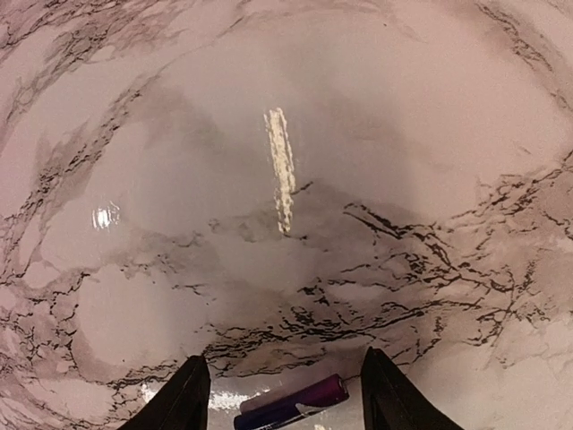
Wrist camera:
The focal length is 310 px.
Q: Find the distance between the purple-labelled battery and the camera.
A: The distance between the camera and the purple-labelled battery comes out to 94 mm.
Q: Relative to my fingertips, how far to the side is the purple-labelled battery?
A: Relative to the jaws, the side-to-side position of the purple-labelled battery is 14 mm right.
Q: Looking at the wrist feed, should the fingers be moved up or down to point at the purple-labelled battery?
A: From the wrist cam's viewpoint, getting the tool on the purple-labelled battery means going down.
